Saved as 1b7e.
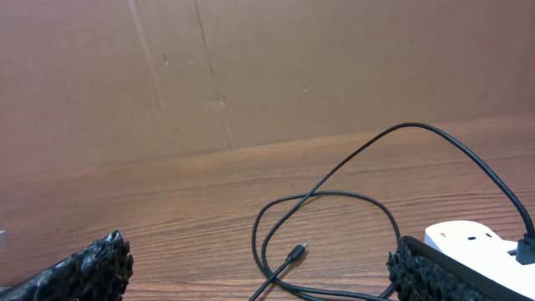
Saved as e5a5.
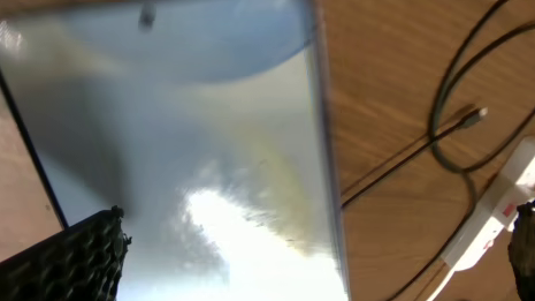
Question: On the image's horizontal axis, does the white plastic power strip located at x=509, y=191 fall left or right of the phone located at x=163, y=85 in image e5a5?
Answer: right

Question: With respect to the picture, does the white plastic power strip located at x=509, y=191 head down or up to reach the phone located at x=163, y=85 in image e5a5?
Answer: up

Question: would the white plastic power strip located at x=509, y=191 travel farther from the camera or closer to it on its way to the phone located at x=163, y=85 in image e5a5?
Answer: closer

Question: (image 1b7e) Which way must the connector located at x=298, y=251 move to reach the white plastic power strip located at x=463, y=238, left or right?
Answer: right

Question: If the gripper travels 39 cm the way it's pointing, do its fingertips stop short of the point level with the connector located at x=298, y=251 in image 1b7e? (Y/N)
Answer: N

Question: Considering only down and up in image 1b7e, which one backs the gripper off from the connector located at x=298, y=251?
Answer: up

